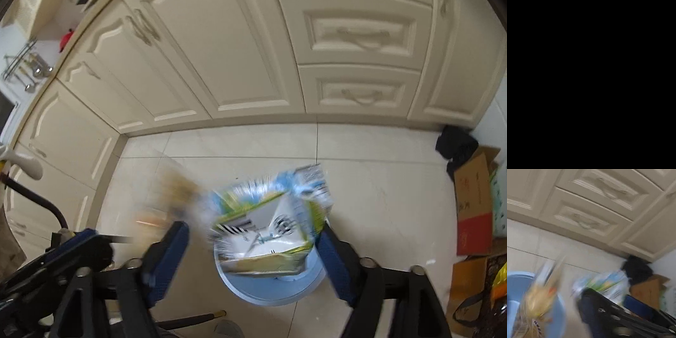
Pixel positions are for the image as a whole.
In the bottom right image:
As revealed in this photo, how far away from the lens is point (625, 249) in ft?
2.752

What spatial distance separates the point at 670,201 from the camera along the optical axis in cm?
58.0

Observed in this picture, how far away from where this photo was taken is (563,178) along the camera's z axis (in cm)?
51.4

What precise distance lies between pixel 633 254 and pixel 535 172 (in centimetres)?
60.2

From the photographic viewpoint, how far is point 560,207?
62.1 centimetres

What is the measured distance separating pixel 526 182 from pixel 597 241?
0.426 m

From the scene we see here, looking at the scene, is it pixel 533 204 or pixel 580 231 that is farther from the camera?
pixel 580 231

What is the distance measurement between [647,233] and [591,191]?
33.4 cm

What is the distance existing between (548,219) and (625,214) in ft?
1.015

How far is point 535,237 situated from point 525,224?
0.075 m

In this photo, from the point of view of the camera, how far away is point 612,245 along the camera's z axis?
833 mm

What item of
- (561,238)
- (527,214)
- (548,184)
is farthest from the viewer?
(561,238)

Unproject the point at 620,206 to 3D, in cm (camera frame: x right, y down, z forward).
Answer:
(11.1, -16.9, 62.0)

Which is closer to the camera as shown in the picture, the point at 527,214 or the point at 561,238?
the point at 527,214

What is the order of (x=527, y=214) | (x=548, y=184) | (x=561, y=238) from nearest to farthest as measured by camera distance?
(x=548, y=184) → (x=527, y=214) → (x=561, y=238)

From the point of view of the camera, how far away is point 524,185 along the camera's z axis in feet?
1.728

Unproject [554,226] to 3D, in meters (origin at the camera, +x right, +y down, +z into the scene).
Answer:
(-0.155, -0.115, 0.711)

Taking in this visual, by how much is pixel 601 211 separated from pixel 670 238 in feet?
1.231

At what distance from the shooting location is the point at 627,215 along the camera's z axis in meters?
0.655

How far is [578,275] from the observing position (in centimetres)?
74.5

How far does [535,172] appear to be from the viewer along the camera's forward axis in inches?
19.20

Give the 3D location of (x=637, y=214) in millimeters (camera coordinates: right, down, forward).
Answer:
(185, -148, 647)

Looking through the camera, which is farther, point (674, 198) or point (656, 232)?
point (656, 232)
